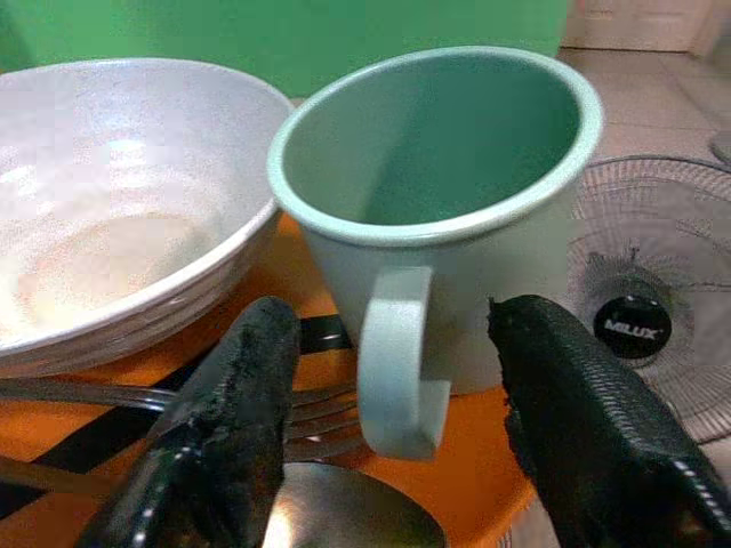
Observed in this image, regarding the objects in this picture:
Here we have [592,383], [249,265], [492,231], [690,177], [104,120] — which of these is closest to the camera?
[592,383]

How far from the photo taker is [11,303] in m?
0.178

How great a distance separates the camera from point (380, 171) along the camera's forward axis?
166 mm

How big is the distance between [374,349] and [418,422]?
1.7 centimetres

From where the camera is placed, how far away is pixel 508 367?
8.9 centimetres

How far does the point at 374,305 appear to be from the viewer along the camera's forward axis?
0.317 ft

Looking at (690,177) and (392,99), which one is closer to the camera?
(392,99)

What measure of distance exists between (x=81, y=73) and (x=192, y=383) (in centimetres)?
19.3

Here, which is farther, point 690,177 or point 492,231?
point 690,177

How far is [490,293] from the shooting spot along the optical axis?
11.0cm

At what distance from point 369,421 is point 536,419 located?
32 millimetres

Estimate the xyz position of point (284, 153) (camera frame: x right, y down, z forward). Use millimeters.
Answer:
(-24, -34, 135)

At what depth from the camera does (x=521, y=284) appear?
0.366 ft

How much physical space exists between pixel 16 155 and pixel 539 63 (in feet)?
0.681

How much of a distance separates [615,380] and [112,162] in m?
0.219

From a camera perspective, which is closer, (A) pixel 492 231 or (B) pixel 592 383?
(B) pixel 592 383

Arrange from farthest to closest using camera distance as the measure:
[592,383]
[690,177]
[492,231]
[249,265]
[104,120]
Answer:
[690,177] > [104,120] > [249,265] > [492,231] > [592,383]

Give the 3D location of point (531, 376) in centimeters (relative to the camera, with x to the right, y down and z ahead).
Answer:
(2.9, 1.8, 8.0)

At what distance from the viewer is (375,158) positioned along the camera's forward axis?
163mm

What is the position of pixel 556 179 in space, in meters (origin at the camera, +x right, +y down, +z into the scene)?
(0.040, -0.019, 0.098)

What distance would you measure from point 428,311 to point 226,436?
59 millimetres

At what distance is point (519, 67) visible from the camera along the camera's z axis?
0.438 feet

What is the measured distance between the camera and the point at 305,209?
0.113 m
